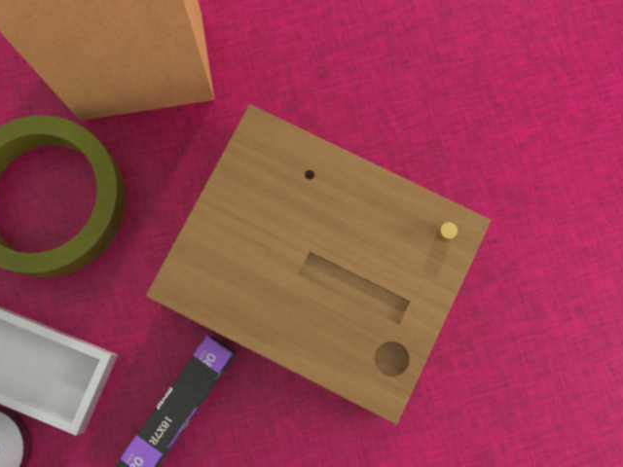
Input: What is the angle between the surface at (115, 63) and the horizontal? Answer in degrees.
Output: approximately 90 degrees
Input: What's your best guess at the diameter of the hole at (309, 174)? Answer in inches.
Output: approximately 0.2 inches
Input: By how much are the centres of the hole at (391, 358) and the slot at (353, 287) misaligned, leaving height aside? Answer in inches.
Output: approximately 1.7 inches
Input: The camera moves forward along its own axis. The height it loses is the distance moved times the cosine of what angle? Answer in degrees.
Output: approximately 10 degrees
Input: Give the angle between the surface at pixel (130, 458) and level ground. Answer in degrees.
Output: approximately 0 degrees
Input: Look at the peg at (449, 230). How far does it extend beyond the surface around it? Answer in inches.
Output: approximately 0.5 inches
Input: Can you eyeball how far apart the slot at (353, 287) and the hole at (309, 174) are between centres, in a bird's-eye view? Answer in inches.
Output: approximately 2.7 inches
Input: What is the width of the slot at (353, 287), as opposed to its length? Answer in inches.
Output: approximately 0.6 inches
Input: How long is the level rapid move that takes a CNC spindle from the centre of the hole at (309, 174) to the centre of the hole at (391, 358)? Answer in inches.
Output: approximately 4.5 inches
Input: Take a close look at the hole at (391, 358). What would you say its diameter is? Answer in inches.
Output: approximately 0.8 inches
